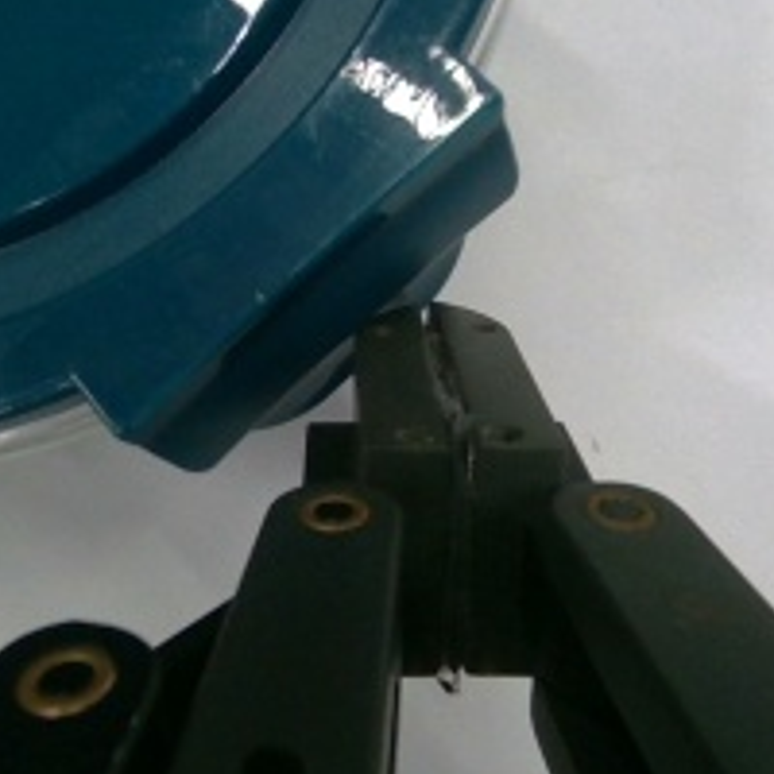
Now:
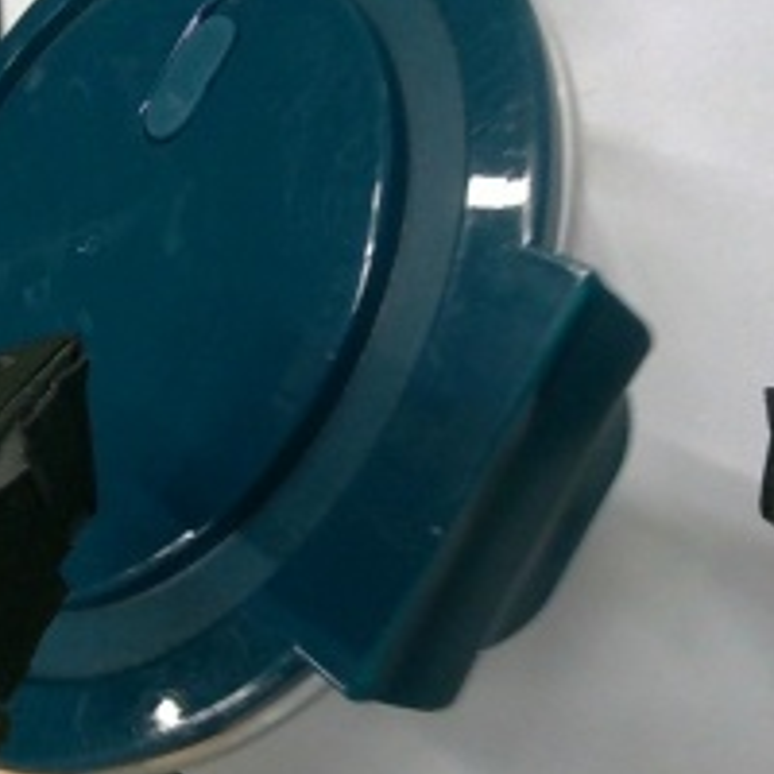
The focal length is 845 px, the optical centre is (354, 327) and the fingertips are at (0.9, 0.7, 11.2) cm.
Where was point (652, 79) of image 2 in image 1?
out of view
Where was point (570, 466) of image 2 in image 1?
[393, 286]
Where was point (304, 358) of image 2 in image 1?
[164, 80]
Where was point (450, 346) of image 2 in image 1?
[329, 122]
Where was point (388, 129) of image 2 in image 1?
out of view
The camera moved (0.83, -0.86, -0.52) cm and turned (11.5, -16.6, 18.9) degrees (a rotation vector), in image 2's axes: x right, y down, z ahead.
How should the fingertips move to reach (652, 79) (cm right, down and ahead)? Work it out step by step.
Same point in image 1: out of view, so can't triangulate
Depth ~ 16.7 cm
Right of the camera = (x - centre x) * depth / focal length = (652 - 354) * 16.7 / 845 = 5.9 cm
Down from the camera = (y - centre y) * depth / focal length = (79 - 327) * 16.7 / 845 = -4.9 cm
Offset = (right, down, depth) - fingertips = (5.9, -4.9, 16.7) - (0.9, 0.7, 11.2) = (5.0, -5.6, 5.5) cm
Between the fingers? no
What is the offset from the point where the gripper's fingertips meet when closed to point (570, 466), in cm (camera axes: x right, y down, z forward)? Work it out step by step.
Same point in image 1: (393, 286)
Lens distortion: small
Corrected for the turn = (393, 286) rotated by (-11.5, 16.6, -18.9) degrees = (659, 404)
Shift in x = 659 - 570 = 89 px
Pixels from centre = 659 - 354 = 305 px
Depth = (focal length * move right - pixels from centre * move ahead) / shift = (845 * 0.83 - 305 * (-0.52)) / 89 = (701.35 - (-158.6)) / 89 = 859.95 / 89 = 9.7 cm
Right of the camera = (x - centre x) * depth / focal length = (570 - 354) * 9.7 / 845 = 2.5 cm
Down from the camera = (y - centre y) * depth / focal length = (466 - 327) * 9.7 / 845 = 1.6 cm
Offset = (right, down, depth) - fingertips = (2.5, 1.6, 9.7) - (0.9, 0.7, 11.2) = (1.6, 0.9, -1.5) cm
Between the fingers? yes
